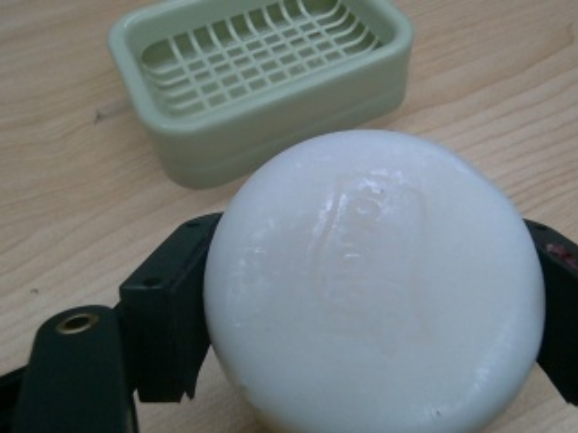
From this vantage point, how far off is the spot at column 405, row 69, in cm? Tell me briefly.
The distance between the lens and the spot at column 405, row 69 is 17.0 centimeters.
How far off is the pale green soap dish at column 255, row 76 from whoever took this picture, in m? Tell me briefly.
The pale green soap dish at column 255, row 76 is at a depth of 0.180 meters.
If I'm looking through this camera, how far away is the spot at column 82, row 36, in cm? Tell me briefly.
Looking through the camera, the spot at column 82, row 36 is about 23.0 centimeters away.
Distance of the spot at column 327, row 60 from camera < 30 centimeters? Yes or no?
yes
